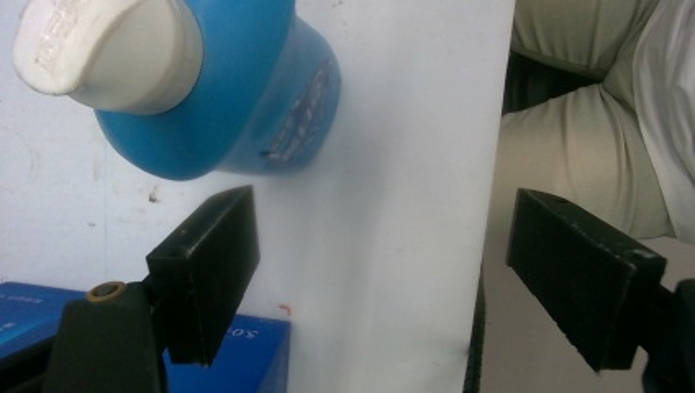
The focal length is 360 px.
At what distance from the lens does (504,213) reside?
1.273ft

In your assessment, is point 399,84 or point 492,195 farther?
point 492,195

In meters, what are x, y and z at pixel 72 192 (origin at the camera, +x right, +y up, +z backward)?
(-0.220, 0.004, -0.283)

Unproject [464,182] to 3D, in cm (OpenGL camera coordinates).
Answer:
(8.5, 1.1, -26.1)

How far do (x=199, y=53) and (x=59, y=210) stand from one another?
10.94 inches

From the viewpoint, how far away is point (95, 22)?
0.235 ft

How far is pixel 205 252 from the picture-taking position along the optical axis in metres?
0.073

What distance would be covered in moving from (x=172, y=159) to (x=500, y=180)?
13.80 inches

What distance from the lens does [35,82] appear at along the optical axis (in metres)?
0.070

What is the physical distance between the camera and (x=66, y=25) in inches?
2.80

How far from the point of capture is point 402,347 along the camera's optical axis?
10.99 inches

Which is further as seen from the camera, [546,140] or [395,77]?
[546,140]

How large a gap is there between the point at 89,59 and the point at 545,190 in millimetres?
393

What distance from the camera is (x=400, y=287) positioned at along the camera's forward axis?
10.75 inches

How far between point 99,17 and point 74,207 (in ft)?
0.902

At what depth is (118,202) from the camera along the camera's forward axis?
0.281 meters

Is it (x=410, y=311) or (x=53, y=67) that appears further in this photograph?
(x=410, y=311)
